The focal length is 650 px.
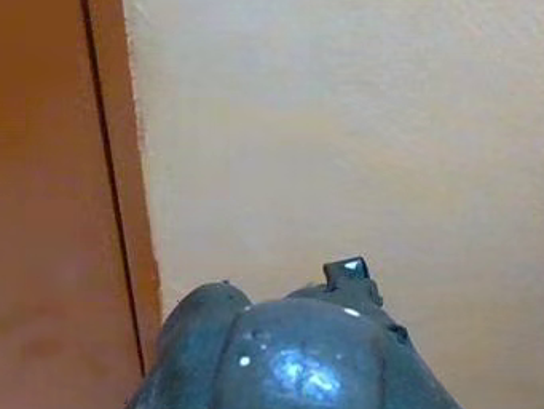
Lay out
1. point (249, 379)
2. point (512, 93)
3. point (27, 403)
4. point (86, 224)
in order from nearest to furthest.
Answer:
point (249, 379)
point (512, 93)
point (86, 224)
point (27, 403)

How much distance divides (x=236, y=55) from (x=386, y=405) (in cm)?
48.0

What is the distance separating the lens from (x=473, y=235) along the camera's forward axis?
0.553 m

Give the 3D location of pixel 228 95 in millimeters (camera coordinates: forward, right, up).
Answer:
(542, -36, 90)

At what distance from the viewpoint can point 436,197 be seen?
542mm

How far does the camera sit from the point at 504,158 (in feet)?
1.684

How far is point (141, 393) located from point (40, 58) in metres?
0.554

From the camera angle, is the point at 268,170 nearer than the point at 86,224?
Yes

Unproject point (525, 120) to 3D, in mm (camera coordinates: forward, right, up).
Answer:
(495, 186, 61)

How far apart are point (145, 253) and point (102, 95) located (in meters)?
0.174

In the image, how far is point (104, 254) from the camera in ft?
2.228

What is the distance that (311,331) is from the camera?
0.063 metres

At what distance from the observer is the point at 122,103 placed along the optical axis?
0.572 metres

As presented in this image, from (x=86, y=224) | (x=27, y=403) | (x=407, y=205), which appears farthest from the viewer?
(x=27, y=403)

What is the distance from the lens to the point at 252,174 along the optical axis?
0.577m

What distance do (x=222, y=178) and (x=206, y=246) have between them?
84 mm

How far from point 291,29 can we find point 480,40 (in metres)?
0.135

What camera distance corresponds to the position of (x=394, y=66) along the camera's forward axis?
49.5 centimetres

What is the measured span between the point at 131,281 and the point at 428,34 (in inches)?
15.54

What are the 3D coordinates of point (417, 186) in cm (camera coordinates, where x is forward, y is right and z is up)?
(54.2, 11.8, 1.4)

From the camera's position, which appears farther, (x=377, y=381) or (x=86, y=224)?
(x=86, y=224)

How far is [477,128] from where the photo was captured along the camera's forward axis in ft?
1.658

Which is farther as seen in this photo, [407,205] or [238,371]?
[407,205]
